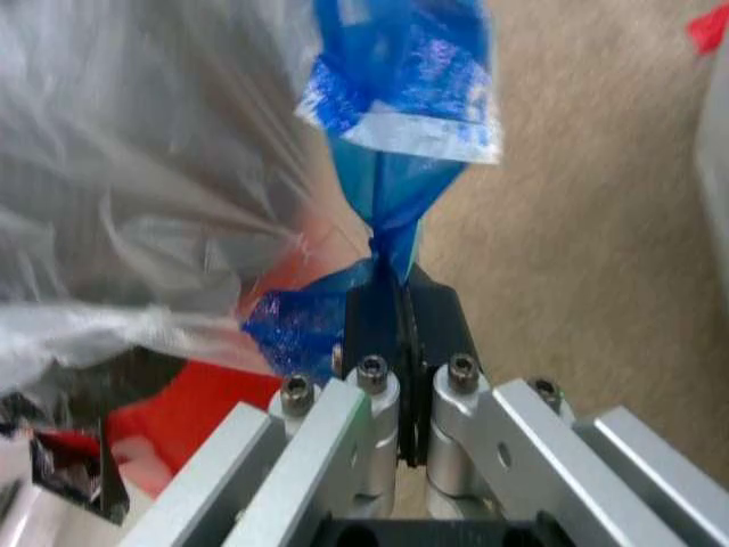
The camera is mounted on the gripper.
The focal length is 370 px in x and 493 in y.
**How far into the scene is the spot at (571, 171), counting from the camera?
1: 189.2 cm
2: 389.7 cm
3: 91.9 cm
4: 44.6 cm**
4

**How far is the spot at (621, 210) from me, looking through this camera?
1: 40.1 cm
2: 82.0 cm**
1

**How far are the spot at (649, 124) and the spot at (571, 75) from each other?
1: 6.5 cm
2: 11.6 cm
3: 36.9 cm
4: 20.7 cm**
2

**What is the depth value of the spot at (571, 75)?
1: 88.4 cm
2: 156.8 cm
3: 49.8 cm
4: 28.1 cm**
3

**How far does the spot at (543, 80) lie from the point of view of this shot?
1: 75.4 cm
2: 51.8 cm**
2

**what depth is the spot at (658, 43) at
1: 28.3 cm
2: 45.6 cm
3: 17.5 cm
4: 73.6 cm**
2

